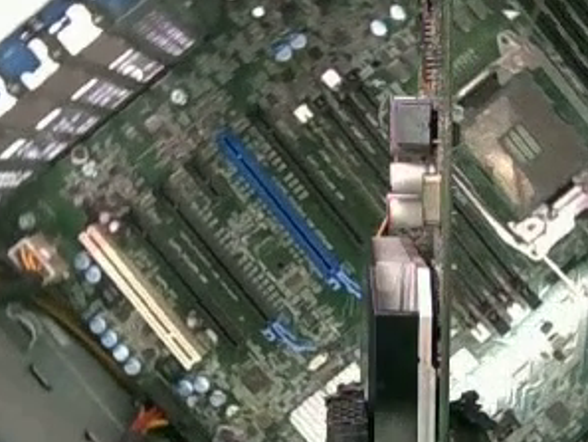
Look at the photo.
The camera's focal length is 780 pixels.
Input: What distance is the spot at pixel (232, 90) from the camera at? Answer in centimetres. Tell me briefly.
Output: 40.1 cm.
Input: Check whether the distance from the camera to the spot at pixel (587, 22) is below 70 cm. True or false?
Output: True.
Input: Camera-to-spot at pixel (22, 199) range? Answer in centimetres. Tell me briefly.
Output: Approximately 41.2 cm.
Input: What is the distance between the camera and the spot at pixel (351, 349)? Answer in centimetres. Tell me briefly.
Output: It's 40.2 cm away.
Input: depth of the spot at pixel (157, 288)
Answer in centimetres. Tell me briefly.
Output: The depth is 40.8 cm.
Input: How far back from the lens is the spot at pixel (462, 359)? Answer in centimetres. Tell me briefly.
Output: Roughly 39.9 cm from the viewpoint.
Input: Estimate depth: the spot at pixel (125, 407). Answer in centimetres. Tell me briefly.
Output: It's 40.3 cm away.
